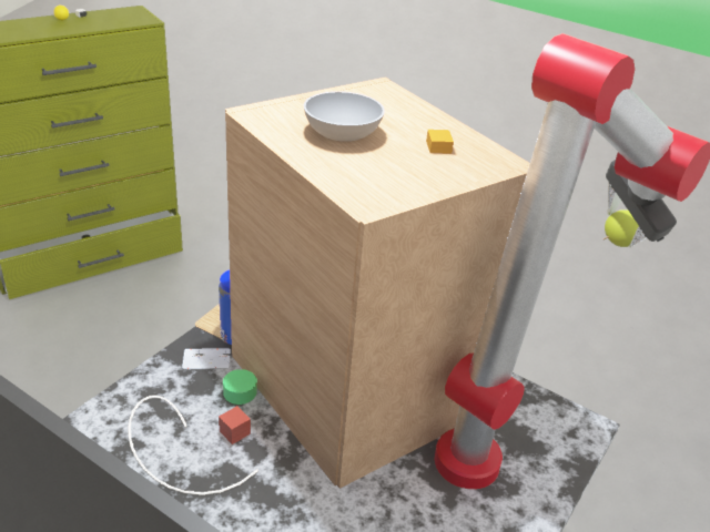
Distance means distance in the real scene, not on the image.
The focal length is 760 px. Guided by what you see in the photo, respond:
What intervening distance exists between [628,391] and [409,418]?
133.9cm

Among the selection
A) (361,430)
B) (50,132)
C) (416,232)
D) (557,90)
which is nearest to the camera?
(557,90)

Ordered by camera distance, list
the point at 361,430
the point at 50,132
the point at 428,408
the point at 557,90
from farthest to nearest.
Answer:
the point at 50,132
the point at 428,408
the point at 361,430
the point at 557,90

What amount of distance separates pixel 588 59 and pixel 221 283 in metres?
0.782

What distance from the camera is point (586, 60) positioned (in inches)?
35.01

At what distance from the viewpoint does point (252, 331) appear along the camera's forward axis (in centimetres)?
133.1

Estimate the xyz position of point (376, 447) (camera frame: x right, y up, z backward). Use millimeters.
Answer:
(35, -291, -1222)

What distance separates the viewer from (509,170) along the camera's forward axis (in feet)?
3.526

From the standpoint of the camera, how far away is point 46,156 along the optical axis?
7.606 ft

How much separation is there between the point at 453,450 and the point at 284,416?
0.295m

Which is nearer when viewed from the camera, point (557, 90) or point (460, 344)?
point (557, 90)

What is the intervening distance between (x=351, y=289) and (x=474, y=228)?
7.99 inches

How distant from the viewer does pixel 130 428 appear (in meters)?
1.290

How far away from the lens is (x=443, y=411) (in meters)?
1.288

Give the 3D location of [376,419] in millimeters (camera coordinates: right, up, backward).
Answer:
(33, -238, -1179)

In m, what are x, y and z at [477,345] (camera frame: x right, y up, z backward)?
(0.182, -0.118, -1.134)

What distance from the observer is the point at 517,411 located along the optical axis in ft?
4.563

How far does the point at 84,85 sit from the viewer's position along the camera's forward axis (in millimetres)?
2271

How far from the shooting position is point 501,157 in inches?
43.46

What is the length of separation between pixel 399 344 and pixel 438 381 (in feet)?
0.513

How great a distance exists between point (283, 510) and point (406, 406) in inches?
9.84

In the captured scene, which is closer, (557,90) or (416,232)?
(557,90)
